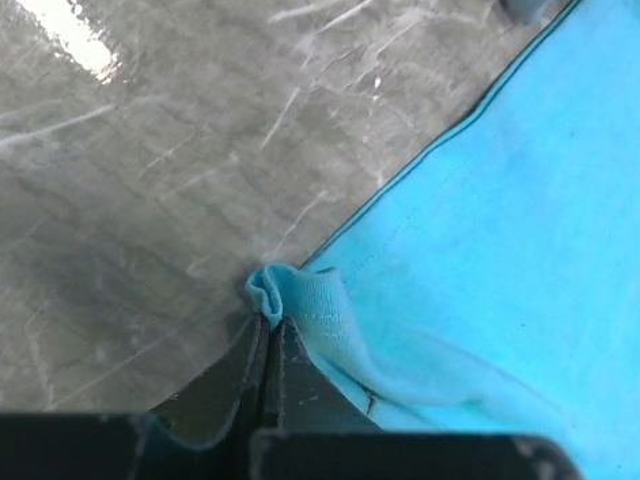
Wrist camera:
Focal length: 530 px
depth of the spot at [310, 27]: 15.3 cm
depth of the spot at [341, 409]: 8.2 cm
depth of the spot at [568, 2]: 20.1 cm
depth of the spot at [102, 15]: 12.6 cm
